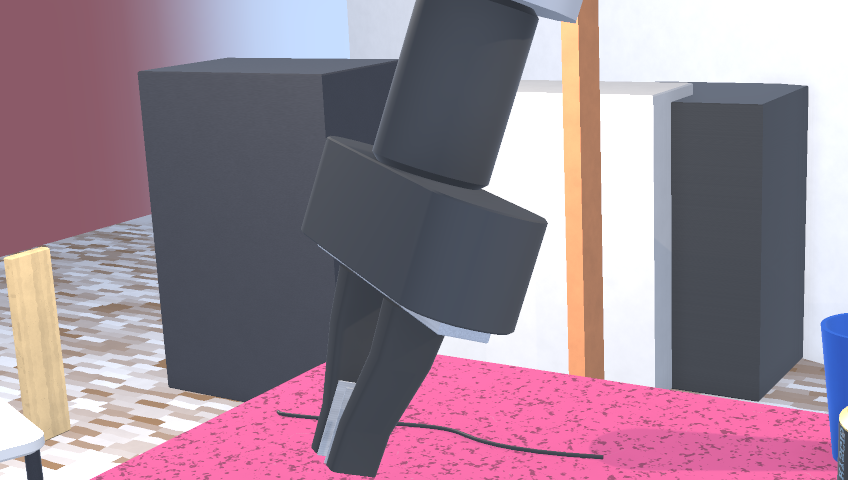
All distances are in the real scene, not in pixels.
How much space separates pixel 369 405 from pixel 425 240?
0.089 metres

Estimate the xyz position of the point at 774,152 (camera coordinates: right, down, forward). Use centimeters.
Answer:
(95.3, -23.8, 345.9)

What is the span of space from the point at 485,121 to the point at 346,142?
3.38 inches

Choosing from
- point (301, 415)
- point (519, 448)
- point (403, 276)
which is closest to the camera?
point (403, 276)

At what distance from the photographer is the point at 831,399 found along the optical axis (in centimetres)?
85.3

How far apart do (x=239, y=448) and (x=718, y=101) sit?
2726 millimetres

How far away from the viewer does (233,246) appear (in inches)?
142.20

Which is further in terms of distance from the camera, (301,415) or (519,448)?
(301,415)

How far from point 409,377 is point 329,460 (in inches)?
2.10

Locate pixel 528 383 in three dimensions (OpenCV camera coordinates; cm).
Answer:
(8.6, 11.8, 104.4)

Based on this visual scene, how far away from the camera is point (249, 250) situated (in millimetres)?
3583

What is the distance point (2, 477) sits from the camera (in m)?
3.270

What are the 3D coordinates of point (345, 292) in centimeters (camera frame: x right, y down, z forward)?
(-3.4, 2.3, 55.5)

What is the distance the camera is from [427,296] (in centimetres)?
47.2

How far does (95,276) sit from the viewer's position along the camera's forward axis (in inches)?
208.18

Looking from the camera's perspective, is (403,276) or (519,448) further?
(519,448)

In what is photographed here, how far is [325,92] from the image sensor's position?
3.334 meters

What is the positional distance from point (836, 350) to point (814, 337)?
3129mm

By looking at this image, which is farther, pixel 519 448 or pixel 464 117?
pixel 519 448

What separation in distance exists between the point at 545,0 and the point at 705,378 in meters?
3.234

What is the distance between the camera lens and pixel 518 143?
11.863 ft

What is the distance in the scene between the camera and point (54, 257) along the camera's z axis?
5.661 meters

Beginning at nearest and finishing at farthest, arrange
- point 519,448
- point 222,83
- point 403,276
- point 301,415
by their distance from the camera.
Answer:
point 403,276 < point 519,448 < point 301,415 < point 222,83
